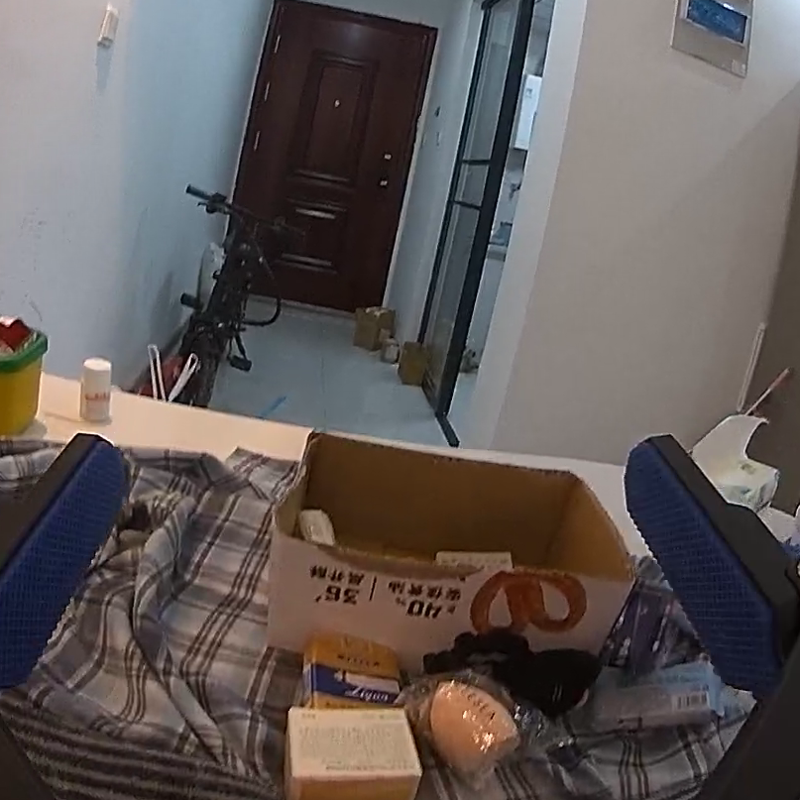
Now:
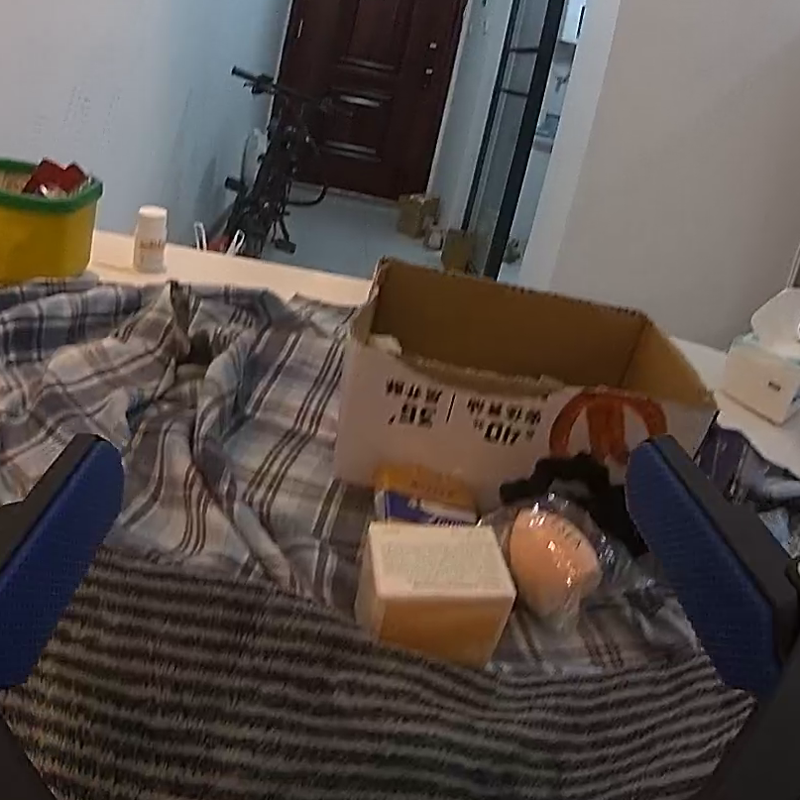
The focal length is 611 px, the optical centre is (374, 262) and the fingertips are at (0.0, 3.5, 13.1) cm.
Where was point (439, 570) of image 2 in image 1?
[350, 753]
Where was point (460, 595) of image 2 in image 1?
[370, 775]
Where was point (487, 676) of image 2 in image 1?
out of view
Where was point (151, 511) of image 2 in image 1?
[96, 677]
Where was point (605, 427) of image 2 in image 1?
[523, 601]
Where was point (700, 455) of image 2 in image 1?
[621, 618]
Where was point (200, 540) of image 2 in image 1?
[140, 710]
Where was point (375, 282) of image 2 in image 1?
[304, 458]
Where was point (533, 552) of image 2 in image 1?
[450, 722]
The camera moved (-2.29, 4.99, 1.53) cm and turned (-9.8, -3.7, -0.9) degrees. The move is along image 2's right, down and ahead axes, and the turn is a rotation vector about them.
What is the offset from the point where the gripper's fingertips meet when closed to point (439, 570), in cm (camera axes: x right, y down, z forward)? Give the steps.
Match in image 1: (350, 753)
Lens distortion: too large to triangulate
Depth ≈ 20.3 cm
Right of the camera ≈ 2.4 cm
Down from the camera ≈ 11.3 cm
Offset = (right, down, depth) − fingertips = (2.4, 11.3, 20.3) − (0.0, 3.5, 13.1) = (2.4, 7.8, 7.2) cm
Is that point where the fingertips would close? no
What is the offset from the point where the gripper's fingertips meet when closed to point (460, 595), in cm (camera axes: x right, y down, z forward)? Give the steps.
Match in image 1: (370, 775)
Lens distortion: too large to triangulate
Depth ≈ 19.1 cm
Right of the camera ≈ 3.0 cm
Down from the camera ≈ 11.7 cm
Offset = (right, down, depth) − fingertips = (3.0, 11.7, 19.1) − (0.0, 3.5, 13.1) = (3.0, 8.2, 6.0) cm
Is that point where the fingertips would close? no
